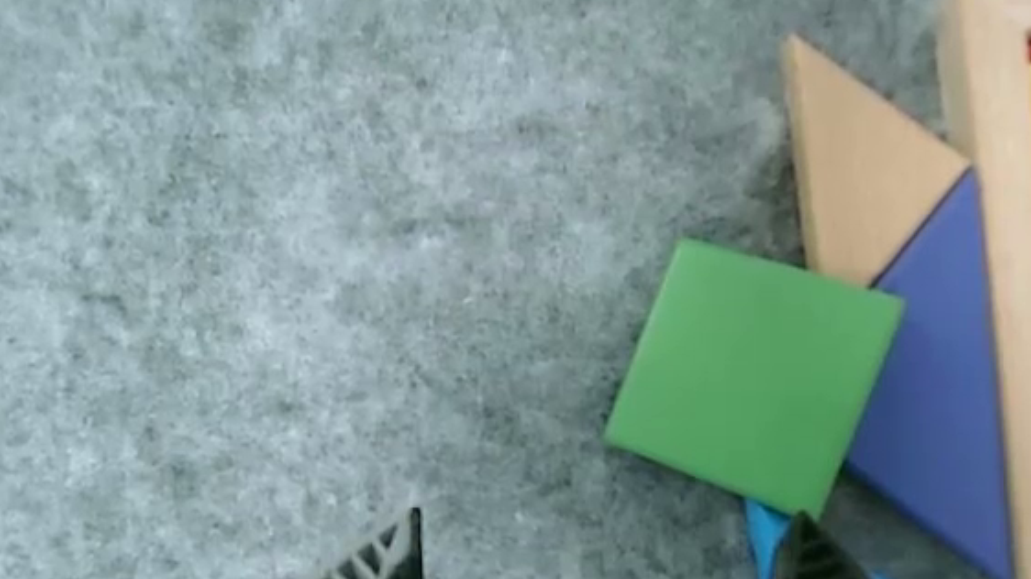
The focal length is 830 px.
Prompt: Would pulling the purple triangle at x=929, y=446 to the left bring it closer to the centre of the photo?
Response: yes

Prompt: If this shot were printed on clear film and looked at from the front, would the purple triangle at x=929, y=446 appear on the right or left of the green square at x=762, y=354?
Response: right

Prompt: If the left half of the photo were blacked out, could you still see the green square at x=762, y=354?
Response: yes

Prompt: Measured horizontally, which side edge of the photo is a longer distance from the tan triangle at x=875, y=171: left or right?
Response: left

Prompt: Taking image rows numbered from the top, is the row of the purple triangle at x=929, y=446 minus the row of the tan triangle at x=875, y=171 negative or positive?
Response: positive

